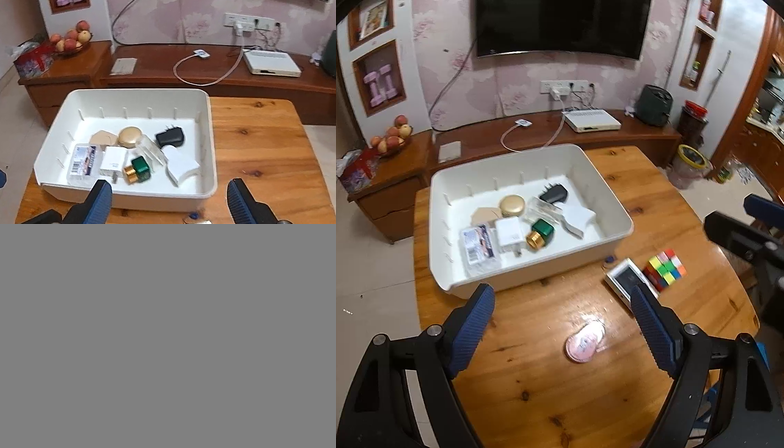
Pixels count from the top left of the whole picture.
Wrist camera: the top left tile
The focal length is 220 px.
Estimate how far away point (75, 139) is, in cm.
47.4
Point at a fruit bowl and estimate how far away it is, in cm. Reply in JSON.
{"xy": [71, 41], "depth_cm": 104.3}
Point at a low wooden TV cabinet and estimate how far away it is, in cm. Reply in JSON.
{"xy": [238, 81], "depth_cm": 110.1}
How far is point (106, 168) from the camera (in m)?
0.394
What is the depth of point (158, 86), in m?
1.168
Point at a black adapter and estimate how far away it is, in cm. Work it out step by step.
Pixel: (170, 138)
Edges: (155, 139), (184, 136)
Size in the image = sqrt((184 - 155)**2 + (139 - 136)**2) = 29 px
True size ~ 5.9 cm
Distance from the camera = focal length * true size / size in the image = 220 * 5.9 / 29 = 44.8 cm
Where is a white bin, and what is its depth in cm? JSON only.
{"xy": [211, 144], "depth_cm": 35.6}
